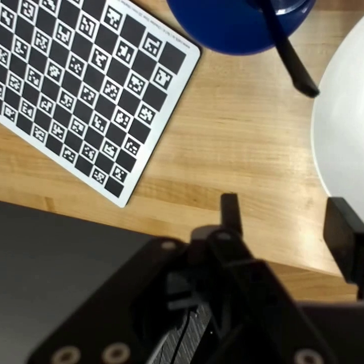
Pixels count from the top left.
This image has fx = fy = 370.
I'd like the distance from the camera to the point at column 363, row 87. Answer: 8.6 inches
Depth reading at the point at column 155, row 141? Answer: 14.1 inches
Can you tell me which is farther away, the point at column 251, row 36 or the point at column 249, row 238? Answer: The point at column 249, row 238
How much distance separates the camera from the point at column 361, row 188? Answer: 9.2 inches
How far do you reckon the point at column 251, row 36 is from the point at column 155, row 141? Answer: 6.7 inches
